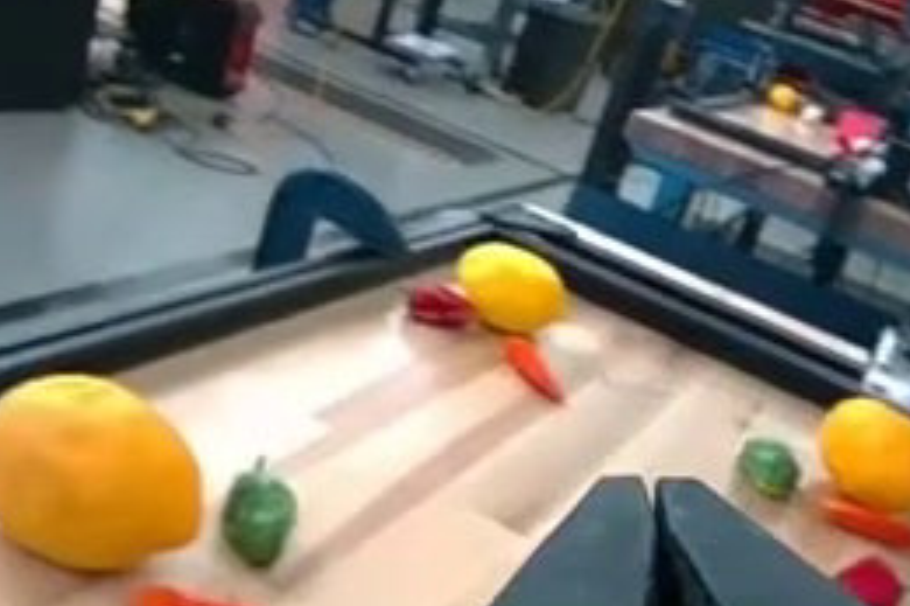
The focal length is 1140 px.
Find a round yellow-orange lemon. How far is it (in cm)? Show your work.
Location: (78, 457)
Endpoints: (45, 378), (126, 568)
Apparent span = sqrt((126 - 45)^2 + (568 - 378)^2) = 207 px
Real span: about 6.5 cm
Depth = focal length * real span / apparent span = 1140 * 6.5 / 207 = 35.8 cm
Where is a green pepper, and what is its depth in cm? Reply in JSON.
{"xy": [257, 506], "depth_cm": 39.7}
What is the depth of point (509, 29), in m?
5.380
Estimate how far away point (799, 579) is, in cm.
8.0
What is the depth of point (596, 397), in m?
0.640
